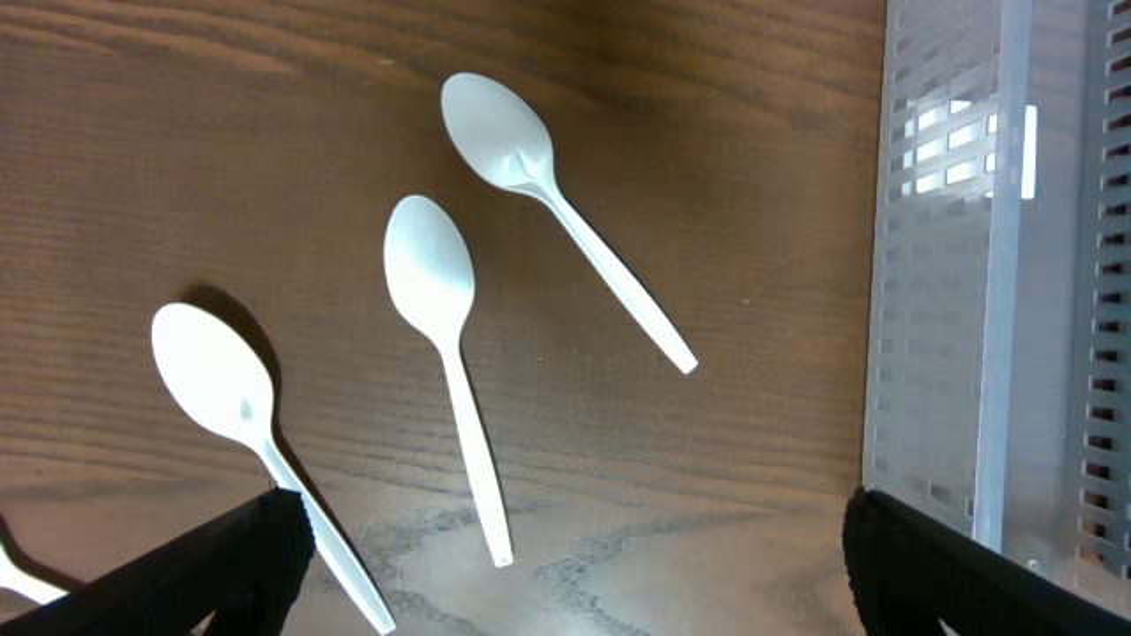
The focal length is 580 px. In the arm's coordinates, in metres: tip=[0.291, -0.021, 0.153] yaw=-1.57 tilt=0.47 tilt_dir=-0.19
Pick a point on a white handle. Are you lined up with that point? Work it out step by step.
White handle: pixel (472, 439)
Where the gripper would land: (530, 397)
Gap right in the picture ≈ -0.026 m
Gap up in the picture ≈ -0.019 m
Picture right, in the arm's axes = (cos(yaw), sin(yaw)) = (cos(-1.57), sin(-1.57)) = (0.001, -1.000)
Picture up, in the arm's axes = (-sin(yaw), cos(yaw)) = (1.000, 0.001)
Move = gap right × picture right + gap up × picture up = -0.026 × (0.001, -1.000) + (-0.019) × (1.000, 0.001) = (-0.019, 0.026) m
Goal = tip + move = (0.291, -0.021) + (-0.019, 0.026) = (0.272, 0.005) m
Length of the move = √((-0.019)² + 0.026²) = 0.032 m
Lined up (within 0.02 m)? 0.032 ≥ 0.02, so no
